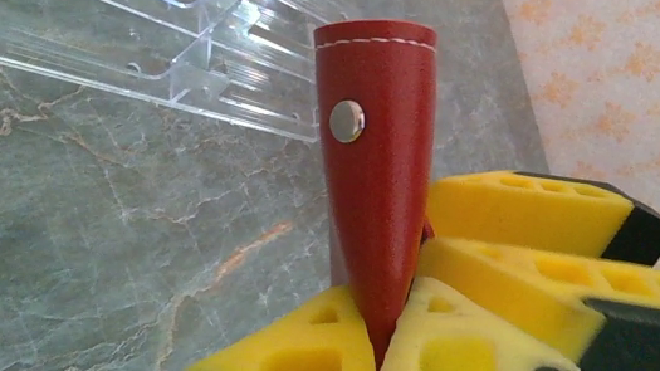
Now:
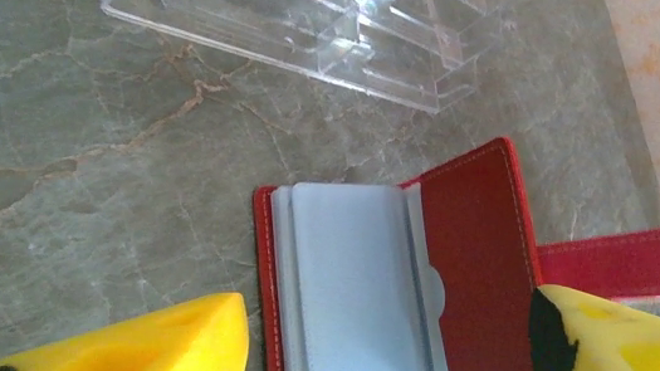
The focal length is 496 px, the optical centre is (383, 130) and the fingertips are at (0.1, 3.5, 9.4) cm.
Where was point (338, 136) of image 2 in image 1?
[191, 169]
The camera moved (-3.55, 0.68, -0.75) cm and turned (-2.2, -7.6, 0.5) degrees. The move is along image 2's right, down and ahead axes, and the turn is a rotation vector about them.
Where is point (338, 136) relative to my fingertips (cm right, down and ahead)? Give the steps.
In image 1: (191, 169)
Lens distortion: small
With the camera's turn undone = (191, 169) rotated by (2.2, 7.6, -0.5) degrees = (264, 150)
Disparity in x = 264 - 338 = -74 px
Pixels from centre = 264 - 383 = -119 px
Depth = (focal length × move right - pixels from centre × move ahead) / disparity = (496 × (-3.55) - (-119) × (-0.75)) / (-74) = (-1760.8 - 89.25) / (-74) = -1850.05 / (-74) = 25.0 cm
Right of the camera = (x - centre x) × depth / focal length = (338 - 383) × 25.0 / 496 = -2.3 cm
Down from the camera = (y - centre y) × depth / focal length = (136 - 130) × 25.0 / 496 = 0.3 cm
From the fingertips = (right, down, depth) - fingertips = (-2.3, 0.3, 25.0) - (0.1, 3.5, 9.4) = (-2.4, -3.2, 15.6) cm
Between the fingers? no
